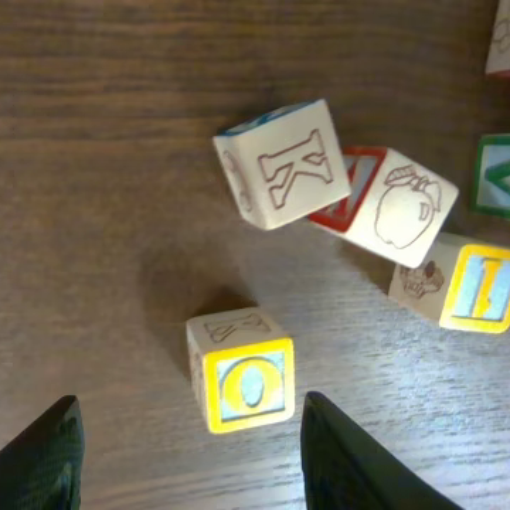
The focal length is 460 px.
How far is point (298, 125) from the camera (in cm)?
13.3
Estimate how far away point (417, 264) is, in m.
0.153
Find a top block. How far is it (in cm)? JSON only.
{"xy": [281, 153], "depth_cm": 13.4}
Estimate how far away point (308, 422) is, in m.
0.089
